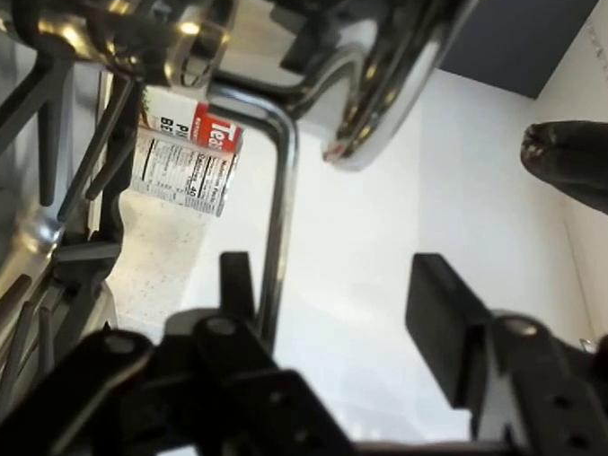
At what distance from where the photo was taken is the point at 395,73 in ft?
0.417

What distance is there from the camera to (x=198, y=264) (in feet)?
2.117

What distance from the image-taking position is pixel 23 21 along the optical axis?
0.135m

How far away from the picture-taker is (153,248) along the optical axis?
24.66 inches

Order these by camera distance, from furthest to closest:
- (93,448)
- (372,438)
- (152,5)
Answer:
(372,438), (152,5), (93,448)

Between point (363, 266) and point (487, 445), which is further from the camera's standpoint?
point (363, 266)

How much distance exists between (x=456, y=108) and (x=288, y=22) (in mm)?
889

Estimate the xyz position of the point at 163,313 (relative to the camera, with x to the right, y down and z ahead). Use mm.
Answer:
(-127, 77, 582)

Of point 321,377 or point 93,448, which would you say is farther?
point 321,377

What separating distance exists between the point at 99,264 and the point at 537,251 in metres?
0.533

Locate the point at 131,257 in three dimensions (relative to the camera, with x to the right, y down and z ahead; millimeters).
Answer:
(-164, 28, 610)

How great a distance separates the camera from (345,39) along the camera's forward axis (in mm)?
127

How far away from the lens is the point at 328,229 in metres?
0.740

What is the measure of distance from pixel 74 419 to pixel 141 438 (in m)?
0.023

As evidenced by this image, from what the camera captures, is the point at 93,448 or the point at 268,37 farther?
the point at 268,37

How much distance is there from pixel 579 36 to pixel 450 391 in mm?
944

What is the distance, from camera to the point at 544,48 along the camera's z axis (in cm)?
99.9

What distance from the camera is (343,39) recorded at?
127 mm

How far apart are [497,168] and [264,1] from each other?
2.693ft

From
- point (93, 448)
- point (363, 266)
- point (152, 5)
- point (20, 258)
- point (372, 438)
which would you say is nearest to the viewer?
point (93, 448)

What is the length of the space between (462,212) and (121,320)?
1.453 feet

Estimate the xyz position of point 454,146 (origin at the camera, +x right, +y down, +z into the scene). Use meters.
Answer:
(0.197, -0.109, 0.912)

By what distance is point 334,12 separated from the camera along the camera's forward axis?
0.408ft
